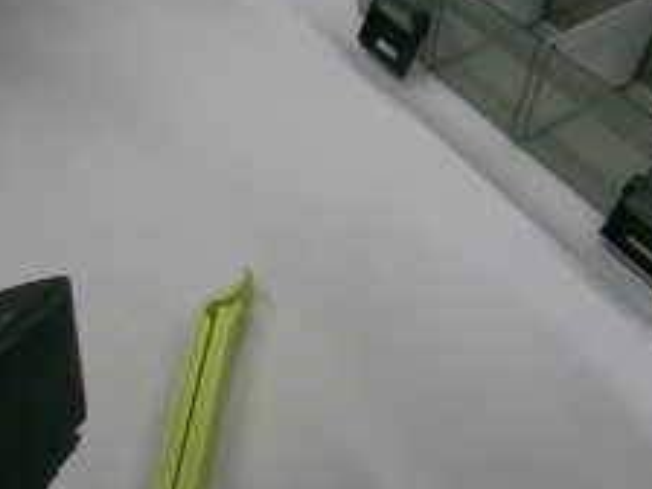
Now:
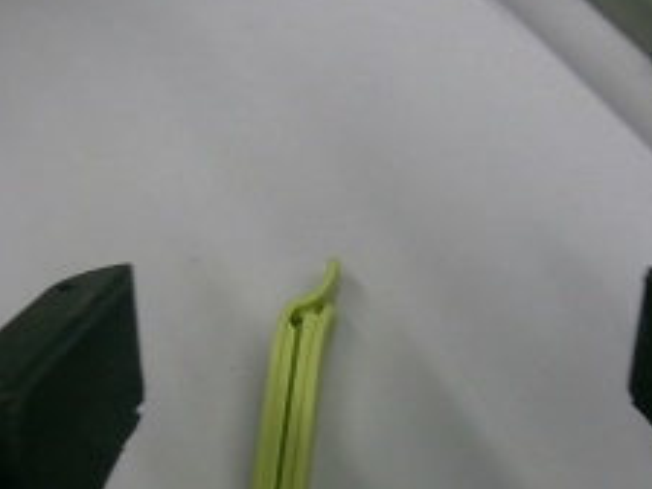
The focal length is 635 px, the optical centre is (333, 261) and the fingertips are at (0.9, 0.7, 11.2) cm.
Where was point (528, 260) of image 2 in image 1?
[409, 278]
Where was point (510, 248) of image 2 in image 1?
[395, 269]
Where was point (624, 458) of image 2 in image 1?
[483, 426]
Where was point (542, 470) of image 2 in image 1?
[415, 434]
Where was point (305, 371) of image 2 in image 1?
[216, 348]
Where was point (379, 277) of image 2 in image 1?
[289, 291]
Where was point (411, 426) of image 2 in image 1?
[306, 400]
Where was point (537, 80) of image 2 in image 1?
[421, 151]
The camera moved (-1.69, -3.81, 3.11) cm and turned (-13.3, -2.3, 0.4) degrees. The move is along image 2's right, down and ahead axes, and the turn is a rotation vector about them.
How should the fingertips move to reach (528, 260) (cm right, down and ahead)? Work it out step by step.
Match in image 1: (409, 278)
Lens distortion: small
With the camera's turn undone = (409, 278) rotated by (13.3, 2.3, -0.4) degrees = (437, 128)
Parallax in y = 128 − 260 = -132 px
Pixels from centre = 128 − 261 = -133 px
Depth = (focal length × move down − pixels from centre × move ahead) ÷ parallax = (635 × (-3.81) − (-133) × 3.11) ÷ (-132) = (-2419.35 − (-413.63)) ÷ (-132) = -2005.72 ÷ (-132) = 15.2 cm
Right of the camera = (x − centre x) × depth ÷ focal length = (528 − 333) × 15.2 ÷ 635 = 4.7 cm
Down from the camera = (y − centre y) × depth ÷ focal length = (260 − 261) × 15.2 ÷ 635 = 0.0 cm
Offset = (right, down, depth) − fingertips = (4.7, 0.0, 15.2) − (0.9, 0.7, 11.2) = (3.8, -0.7, 4.0) cm
Between the fingers? no
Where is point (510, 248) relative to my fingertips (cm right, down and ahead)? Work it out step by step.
Match in image 1: (395, 269)
Lens distortion: small
With the camera's turn undone = (395, 269) rotated by (13.3, 2.3, -0.4) degrees = (422, 118)
Parallax in y = 118 − 248 = -130 px
Pixels from centre = 118 − 261 = -143 px
Depth = (focal length × move down − pixels from centre × move ahead) ÷ parallax = (635 × (-3.81) − (-143) × 3.11) ÷ (-130) = (-2419.35 − (-444.73)) ÷ (-130) = -1974.62 ÷ (-130) = 15.2 cm
Right of the camera = (x − centre x) × depth ÷ focal length = (510 − 333) × 15.2 ÷ 635 = 4.2 cm
Down from the camera = (y − centre y) × depth ÷ focal length = (248 − 261) × 15.2 ÷ 635 = -0.3 cm
Offset = (right, down, depth) − fingertips = (4.2, -0.3, 15.2) − (0.9, 0.7, 11.2) = (3.3, -1.0, 4.0) cm
Between the fingers? no
